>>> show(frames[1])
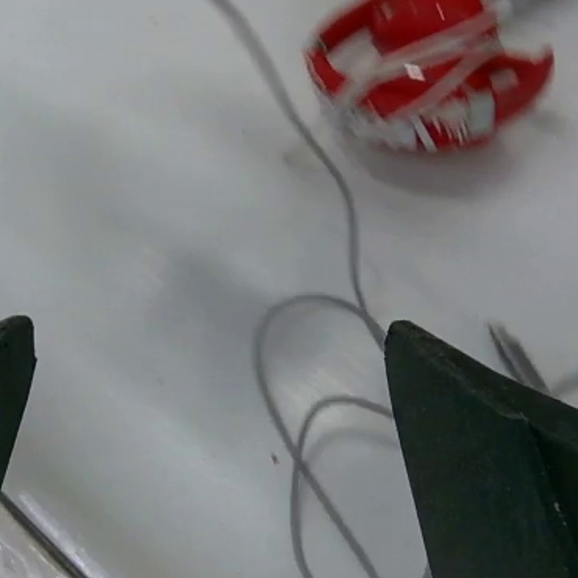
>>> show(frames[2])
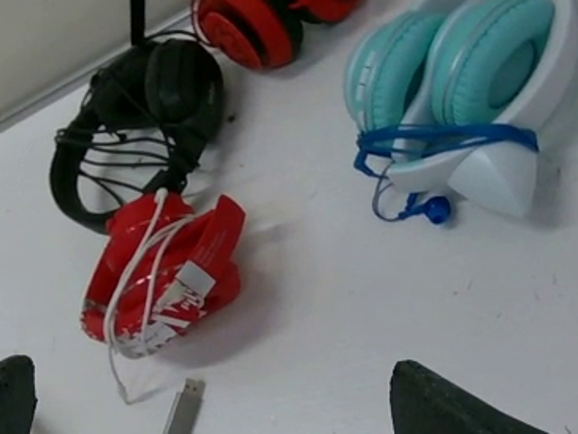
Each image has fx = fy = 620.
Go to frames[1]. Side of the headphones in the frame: right.
